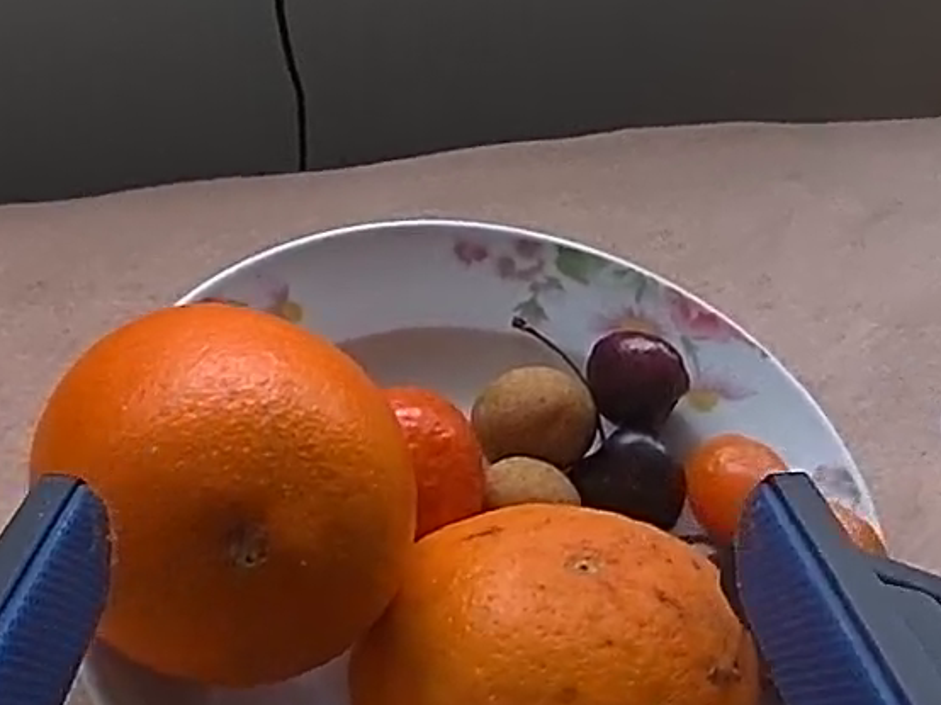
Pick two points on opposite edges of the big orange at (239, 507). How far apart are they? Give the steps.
Actual size ~ 6.1 cm
Edges: (159, 310), (305, 670)
Size in pixels = sqrt((305 - 159)**2 + (670 - 310)**2) = 388 px
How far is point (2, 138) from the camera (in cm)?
43.1
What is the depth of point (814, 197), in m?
0.368
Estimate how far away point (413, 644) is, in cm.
16.0
